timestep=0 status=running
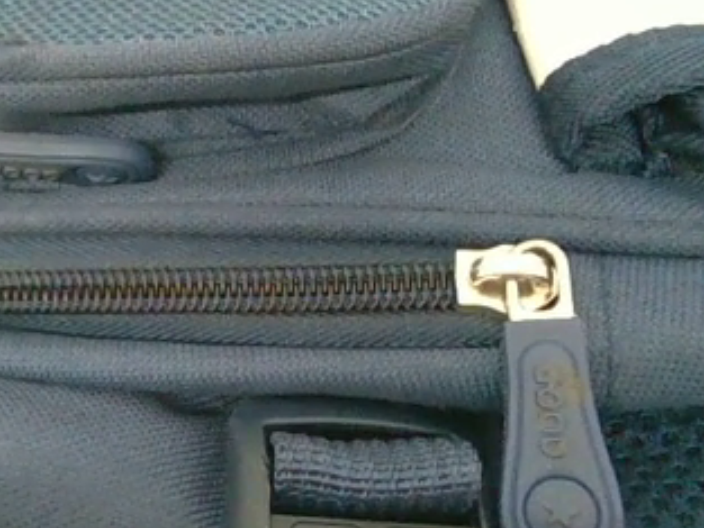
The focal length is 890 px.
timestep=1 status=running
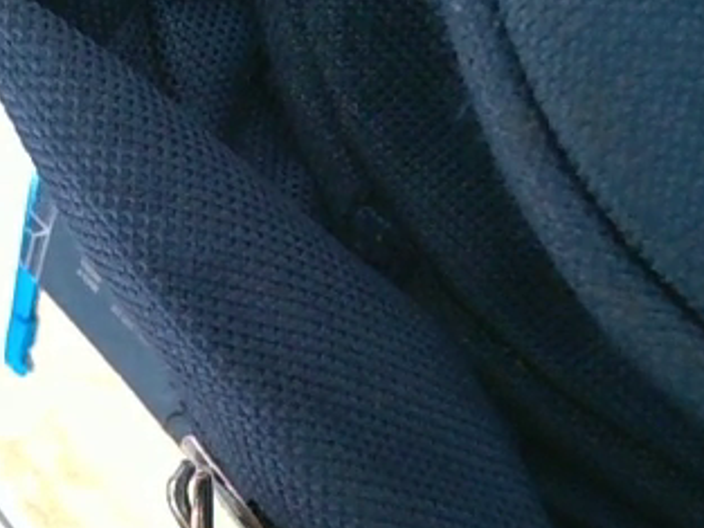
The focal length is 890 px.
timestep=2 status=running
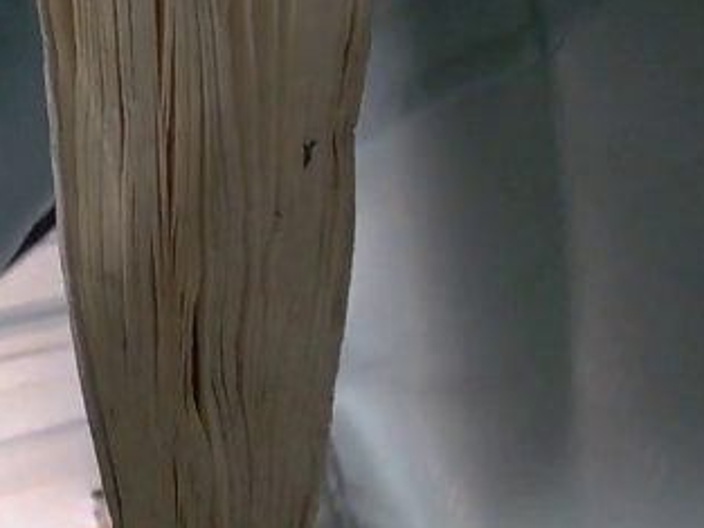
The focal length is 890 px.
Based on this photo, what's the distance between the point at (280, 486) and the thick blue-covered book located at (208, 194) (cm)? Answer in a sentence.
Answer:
I'd say 2.2 cm.
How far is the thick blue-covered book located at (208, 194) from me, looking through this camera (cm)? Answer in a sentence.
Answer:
It's about 5.9 cm away.
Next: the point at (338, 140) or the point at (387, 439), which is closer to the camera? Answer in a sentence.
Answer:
That's the point at (338, 140).
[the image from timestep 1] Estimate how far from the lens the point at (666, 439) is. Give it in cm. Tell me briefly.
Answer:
Estimated at 7.9 cm.
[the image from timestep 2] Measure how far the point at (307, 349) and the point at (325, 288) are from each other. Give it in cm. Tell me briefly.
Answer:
roughly 0.5 cm
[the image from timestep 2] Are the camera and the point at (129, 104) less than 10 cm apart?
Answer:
yes
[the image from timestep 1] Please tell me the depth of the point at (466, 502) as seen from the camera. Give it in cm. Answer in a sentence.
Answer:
It's roughly 6.8 cm from the lens.
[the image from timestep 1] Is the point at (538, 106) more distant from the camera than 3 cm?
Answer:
yes
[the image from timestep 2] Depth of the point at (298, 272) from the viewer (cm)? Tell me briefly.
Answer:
Estimated at 6.3 cm.
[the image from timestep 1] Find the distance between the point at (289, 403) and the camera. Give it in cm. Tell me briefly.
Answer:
Approximately 6.7 cm.
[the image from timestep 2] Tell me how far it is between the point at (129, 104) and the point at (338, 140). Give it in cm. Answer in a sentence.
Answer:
They're about 1.5 cm apart.
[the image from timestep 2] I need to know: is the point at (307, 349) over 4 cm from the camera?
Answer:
yes
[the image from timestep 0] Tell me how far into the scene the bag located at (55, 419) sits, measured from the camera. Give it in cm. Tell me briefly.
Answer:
About 11.9 cm from the camera.
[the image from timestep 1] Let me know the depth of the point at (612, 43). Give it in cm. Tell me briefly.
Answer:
7.0 cm, roughly.
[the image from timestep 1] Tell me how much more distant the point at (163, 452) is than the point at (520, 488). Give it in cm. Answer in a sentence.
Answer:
I'd say 17.1 cm.
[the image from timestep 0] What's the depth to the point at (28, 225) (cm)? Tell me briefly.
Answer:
About 12.4 cm from the camera.
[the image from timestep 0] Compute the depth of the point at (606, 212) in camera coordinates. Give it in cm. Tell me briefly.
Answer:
About 12.9 cm.
